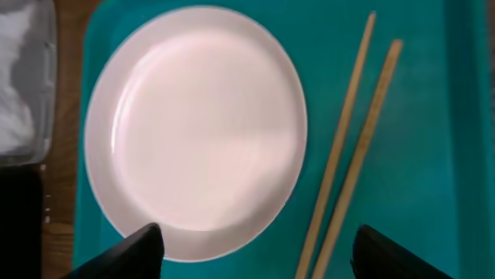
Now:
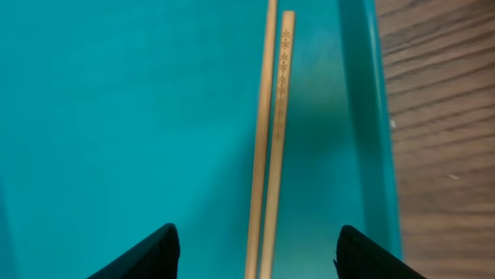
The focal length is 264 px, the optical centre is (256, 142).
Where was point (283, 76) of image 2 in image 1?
[378, 94]
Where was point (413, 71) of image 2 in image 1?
out of view
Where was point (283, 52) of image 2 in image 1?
[383, 74]
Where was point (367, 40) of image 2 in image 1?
[470, 69]
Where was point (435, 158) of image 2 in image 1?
out of view
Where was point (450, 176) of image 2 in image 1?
out of view
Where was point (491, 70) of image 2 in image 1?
out of view
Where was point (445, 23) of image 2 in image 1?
out of view
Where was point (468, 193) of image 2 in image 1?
out of view
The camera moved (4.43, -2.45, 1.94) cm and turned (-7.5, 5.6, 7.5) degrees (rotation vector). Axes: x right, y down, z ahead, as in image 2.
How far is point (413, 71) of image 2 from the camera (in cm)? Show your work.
Match in image 1: out of view, so can't triangulate
Depth by eye ~ 14.3 cm
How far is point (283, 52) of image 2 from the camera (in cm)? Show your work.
Match in image 1: (383, 74)
Lens distortion: small
Corrected for the turn = (383, 74) rotated by (7.5, -5.6, -7.5) degrees = (346, 25)
Disparity in x = 346 - 283 = 63 px
Pixels from centre = 346 - 256 = 90 px
Depth = (focal length * move right - pixels from centre * move ahead) / disparity = (264 * 4.43 - 90 * 1.94) / 63 = (1169.52 - 174.6) / 63 = 994.92 / 63 = 15.8 cm
